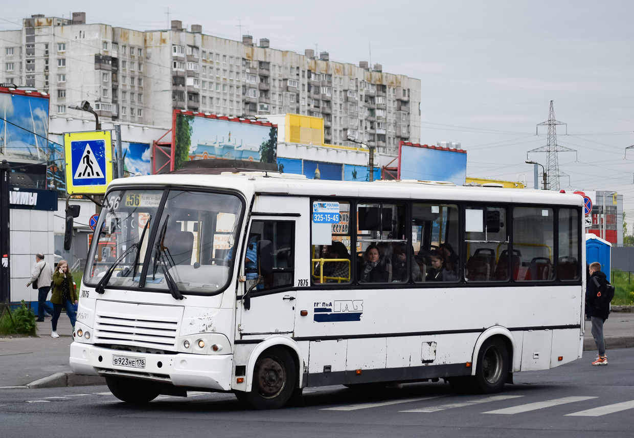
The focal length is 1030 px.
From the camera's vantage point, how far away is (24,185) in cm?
2725

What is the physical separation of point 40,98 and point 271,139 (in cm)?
1656

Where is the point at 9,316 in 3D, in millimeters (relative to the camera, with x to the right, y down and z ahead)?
(-5979, 1907, 19969)

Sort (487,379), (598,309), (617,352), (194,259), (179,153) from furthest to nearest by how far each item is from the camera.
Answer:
(179,153) → (617,352) → (598,309) → (487,379) → (194,259)

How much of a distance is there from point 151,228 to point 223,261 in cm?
95

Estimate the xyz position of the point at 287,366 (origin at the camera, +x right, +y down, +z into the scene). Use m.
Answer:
(-0.33, 1.65, 11.45)

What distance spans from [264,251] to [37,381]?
4.71m

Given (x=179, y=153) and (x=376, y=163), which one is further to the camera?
(x=376, y=163)

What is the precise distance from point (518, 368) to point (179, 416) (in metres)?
5.38

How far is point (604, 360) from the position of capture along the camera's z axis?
18.2 metres

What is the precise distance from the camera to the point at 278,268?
11.5 m

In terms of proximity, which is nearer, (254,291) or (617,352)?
(254,291)

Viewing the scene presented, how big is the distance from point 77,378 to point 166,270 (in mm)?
4453

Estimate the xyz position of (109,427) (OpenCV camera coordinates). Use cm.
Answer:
(-199, 200, 984)

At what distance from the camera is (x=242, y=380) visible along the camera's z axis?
10.9m

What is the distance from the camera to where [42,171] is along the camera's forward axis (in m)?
27.9

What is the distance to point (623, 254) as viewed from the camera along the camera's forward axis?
76125mm

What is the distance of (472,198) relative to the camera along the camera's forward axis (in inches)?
543

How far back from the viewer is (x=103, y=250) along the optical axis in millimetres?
11750

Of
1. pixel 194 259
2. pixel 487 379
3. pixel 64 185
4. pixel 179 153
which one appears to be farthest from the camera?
pixel 64 185

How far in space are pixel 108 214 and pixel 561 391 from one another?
6655 millimetres

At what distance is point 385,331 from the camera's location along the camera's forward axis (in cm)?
1249
